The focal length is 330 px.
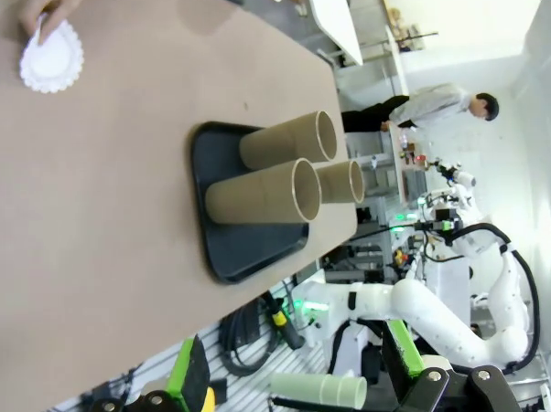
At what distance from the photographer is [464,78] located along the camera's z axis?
3496 millimetres

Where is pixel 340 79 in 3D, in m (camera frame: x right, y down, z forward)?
(0.817, -1.617, 3.989)

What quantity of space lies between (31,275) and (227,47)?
20.36 inches

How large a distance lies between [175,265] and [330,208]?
0.584 meters

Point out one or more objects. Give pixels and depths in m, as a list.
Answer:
- cups (264,192): 0.432 m
- coaster (51,60): 0.294 m
- tray (251,251): 0.587 m

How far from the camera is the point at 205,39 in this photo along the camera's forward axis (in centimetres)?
53.6

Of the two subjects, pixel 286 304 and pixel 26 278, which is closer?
pixel 26 278

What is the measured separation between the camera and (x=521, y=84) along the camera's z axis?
3.412 metres

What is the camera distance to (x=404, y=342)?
108 millimetres

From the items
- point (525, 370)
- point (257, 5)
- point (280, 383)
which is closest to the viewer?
point (280, 383)

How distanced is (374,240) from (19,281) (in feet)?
7.638

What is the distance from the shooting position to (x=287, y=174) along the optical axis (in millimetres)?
418

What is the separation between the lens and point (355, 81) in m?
3.882

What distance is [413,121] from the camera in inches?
91.68

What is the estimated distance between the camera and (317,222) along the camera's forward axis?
0.845m

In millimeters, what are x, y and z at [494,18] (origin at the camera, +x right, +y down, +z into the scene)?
(3079, -2661, 3433)

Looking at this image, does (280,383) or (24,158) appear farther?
(280,383)

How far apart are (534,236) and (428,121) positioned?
3292mm
